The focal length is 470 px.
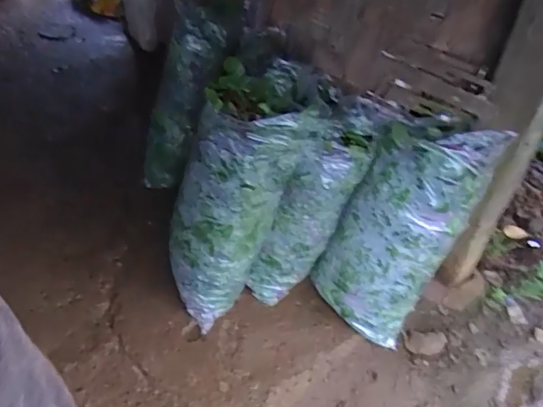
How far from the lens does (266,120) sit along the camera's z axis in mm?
1076

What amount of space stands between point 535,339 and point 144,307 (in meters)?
1.219

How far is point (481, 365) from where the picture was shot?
4.591 ft

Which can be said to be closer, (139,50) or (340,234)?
(340,234)

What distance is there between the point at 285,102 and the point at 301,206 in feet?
0.950

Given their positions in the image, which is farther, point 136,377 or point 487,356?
point 487,356

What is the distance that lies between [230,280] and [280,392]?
0.328 metres

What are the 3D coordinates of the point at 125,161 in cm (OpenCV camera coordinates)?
(-62.2, -17.7, 199.9)

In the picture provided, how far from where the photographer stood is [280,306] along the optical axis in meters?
1.471

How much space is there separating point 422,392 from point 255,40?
117.3 cm

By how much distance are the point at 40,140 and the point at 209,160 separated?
1.365m

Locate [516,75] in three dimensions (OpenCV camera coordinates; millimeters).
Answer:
(524, -274, 1007)

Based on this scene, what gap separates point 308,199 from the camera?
1284 mm

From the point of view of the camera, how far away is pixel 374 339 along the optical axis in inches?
55.53

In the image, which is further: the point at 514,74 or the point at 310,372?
the point at 310,372

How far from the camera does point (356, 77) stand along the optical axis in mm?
1481

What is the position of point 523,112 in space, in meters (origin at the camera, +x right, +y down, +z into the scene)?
(0.570, -0.206, 1.063)

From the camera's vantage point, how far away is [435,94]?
3.901 ft

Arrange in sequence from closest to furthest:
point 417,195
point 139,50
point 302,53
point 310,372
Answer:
point 417,195 → point 310,372 → point 302,53 → point 139,50

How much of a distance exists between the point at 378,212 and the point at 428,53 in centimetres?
41.8

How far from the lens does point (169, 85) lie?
64.02 inches

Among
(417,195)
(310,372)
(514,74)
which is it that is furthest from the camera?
(310,372)

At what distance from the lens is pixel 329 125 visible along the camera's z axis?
3.990 feet
